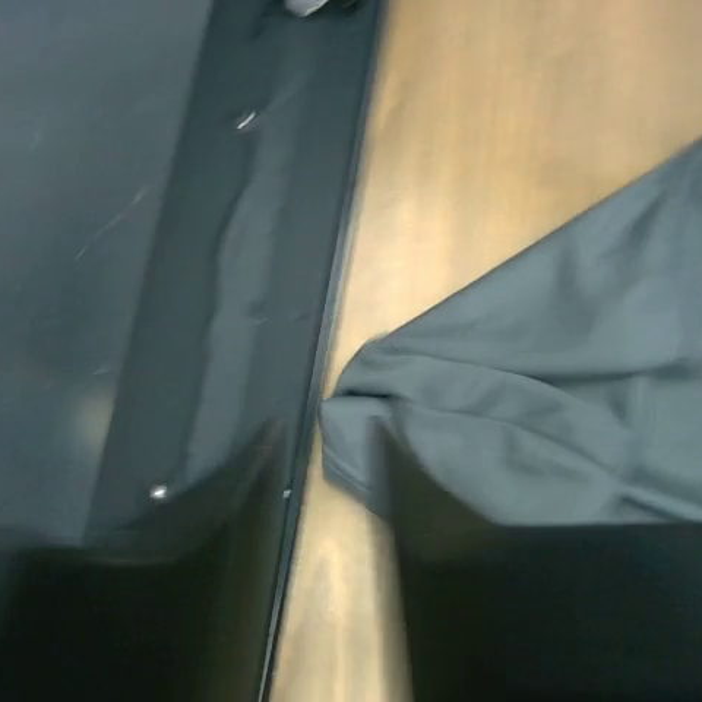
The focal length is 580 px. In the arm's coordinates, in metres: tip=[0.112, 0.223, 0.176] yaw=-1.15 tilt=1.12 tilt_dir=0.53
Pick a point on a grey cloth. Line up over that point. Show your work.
Grey cloth: pixel (616, 379)
Spot straight below the gripper: (405, 461)
Error right in the image ≈ 0.108 m
Error up in the image ≈ 0.038 m
Image right, in the arm's axes = (cos(yaw), sin(yaw)) = (cos(-1.15), sin(-1.15)) = (0.408, -0.913)
Image up, in the arm's axes = (-sin(yaw), cos(yaw)) = (0.913, 0.408)
Move = error right · image right + error up · image up = 0.108 · (0.408, -0.913) + 0.038 · (0.913, 0.408) = (0.079, -0.083) m
Goal = tip + move = (0.112, 0.223) + (0.079, -0.083) = (0.191, 0.140) m
Length of the move = √(0.079² + (-0.083)²) = 0.115 m
Already lined up (within 0.02 m)? 0.115 ≥ 0.02, so no
